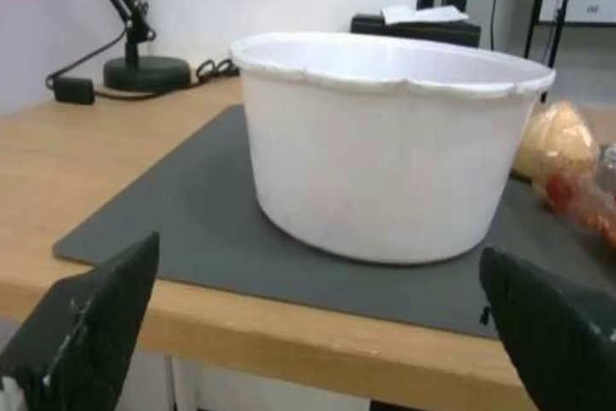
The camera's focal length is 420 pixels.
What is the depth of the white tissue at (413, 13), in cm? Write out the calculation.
Real span ≈ 13.1 cm
Opposite edges: (383, 15), (461, 12)
Apparent span = √((461 − 383)² + (15 − 12)²) = 78 px
Depth = focal length × real span / apparent span = 420 × 13.1 / 78 = 70.5 cm
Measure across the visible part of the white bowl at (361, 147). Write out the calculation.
Real span ≈ 17.7 cm
Opposite edges: (249, 136), (511, 162)
Apparent span = √((511 − 249)² + (162 − 136)²) = 263 px
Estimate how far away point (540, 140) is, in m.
0.397
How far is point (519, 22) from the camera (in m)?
2.465
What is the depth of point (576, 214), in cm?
32.9
